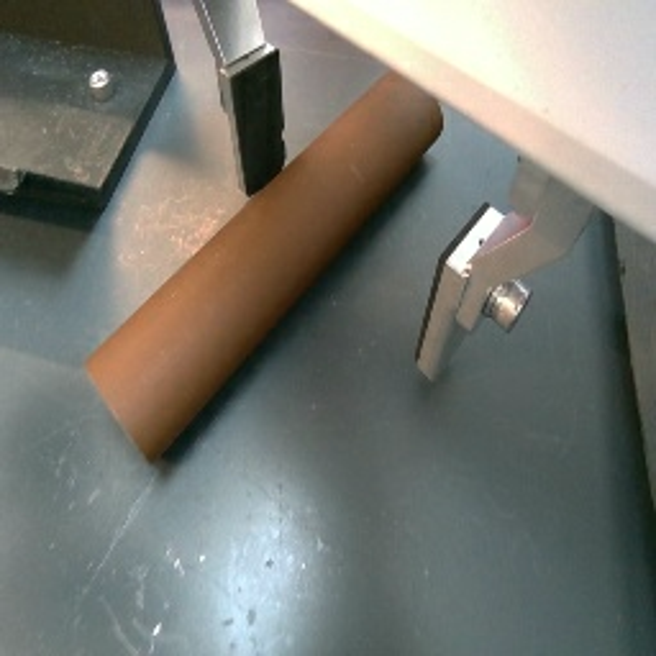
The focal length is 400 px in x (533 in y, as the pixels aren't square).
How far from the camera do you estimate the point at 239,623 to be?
11.0 cm

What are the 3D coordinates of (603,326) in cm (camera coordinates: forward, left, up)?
(14.5, -10.4, 0.0)

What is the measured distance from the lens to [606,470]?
0.409 ft

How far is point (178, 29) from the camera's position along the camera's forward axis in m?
0.223

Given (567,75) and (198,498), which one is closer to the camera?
(567,75)

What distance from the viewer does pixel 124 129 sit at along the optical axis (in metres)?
0.181

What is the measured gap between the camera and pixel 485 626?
0.109m

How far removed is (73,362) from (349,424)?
3.93 inches

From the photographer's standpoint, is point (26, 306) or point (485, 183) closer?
point (26, 306)

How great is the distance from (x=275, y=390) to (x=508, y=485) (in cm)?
7.8

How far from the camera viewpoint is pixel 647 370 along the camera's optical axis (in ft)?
0.417

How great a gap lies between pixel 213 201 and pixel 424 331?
0.099 meters

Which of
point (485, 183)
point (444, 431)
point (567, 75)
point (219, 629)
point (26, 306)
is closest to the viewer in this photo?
point (567, 75)

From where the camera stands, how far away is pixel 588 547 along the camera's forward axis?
0.116m

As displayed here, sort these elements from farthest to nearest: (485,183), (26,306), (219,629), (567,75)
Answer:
(485,183), (26,306), (219,629), (567,75)

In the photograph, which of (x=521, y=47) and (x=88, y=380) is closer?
(x=521, y=47)

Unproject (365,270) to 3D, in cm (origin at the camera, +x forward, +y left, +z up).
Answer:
(15.6, -1.7, 1.7)

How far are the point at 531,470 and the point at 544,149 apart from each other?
0.089m

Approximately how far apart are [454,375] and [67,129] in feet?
0.608

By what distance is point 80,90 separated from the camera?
192 millimetres

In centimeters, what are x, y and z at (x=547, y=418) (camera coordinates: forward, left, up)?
(13.1, -7.5, -2.3)

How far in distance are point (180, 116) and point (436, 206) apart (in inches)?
4.97

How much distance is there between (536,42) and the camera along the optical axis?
61 millimetres
